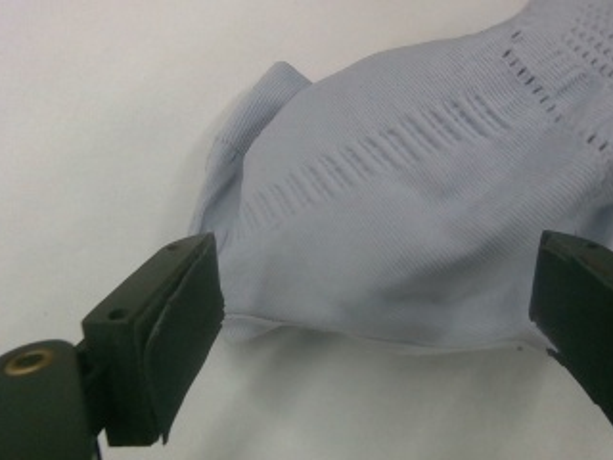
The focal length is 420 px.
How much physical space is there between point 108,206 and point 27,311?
0.169 ft

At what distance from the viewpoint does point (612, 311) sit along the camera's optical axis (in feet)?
0.22

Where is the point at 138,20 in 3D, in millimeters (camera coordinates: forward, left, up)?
(246, 96, 121)

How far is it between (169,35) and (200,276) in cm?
20.6

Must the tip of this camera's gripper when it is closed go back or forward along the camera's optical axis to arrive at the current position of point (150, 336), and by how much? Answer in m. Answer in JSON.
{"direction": "back", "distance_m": 0.044}

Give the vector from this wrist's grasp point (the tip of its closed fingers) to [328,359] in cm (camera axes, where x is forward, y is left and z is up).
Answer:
(5.4, 0.9, -4.4)

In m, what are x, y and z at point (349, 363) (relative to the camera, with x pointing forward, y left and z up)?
(0.166, -0.018, -0.054)

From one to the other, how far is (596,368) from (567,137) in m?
0.06

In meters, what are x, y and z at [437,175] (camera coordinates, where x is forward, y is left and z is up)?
(0.100, -0.032, 0.013)

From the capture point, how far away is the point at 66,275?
6.79 inches

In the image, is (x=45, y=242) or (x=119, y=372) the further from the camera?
(x=45, y=242)

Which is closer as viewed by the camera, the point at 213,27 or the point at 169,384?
the point at 169,384

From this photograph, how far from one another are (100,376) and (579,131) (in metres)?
0.11

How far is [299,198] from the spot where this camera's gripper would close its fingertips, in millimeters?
26

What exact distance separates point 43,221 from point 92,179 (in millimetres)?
27

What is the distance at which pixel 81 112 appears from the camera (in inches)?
8.30

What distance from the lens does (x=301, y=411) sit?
0.16m

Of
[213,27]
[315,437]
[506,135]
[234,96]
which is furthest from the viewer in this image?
[213,27]

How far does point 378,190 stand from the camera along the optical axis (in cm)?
10.4

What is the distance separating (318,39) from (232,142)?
0.12 metres

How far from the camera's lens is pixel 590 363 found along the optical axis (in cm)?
7.1

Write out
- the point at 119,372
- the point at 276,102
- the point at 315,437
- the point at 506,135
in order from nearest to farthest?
1. the point at 119,372
2. the point at 506,135
3. the point at 315,437
4. the point at 276,102

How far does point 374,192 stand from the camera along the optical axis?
0.10 m

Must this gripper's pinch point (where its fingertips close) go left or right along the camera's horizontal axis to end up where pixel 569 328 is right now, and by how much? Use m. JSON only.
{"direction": "right", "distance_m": 0.033}

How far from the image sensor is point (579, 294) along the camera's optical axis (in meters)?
0.07

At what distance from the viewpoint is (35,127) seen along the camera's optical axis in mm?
204

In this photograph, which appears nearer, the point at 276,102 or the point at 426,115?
the point at 426,115
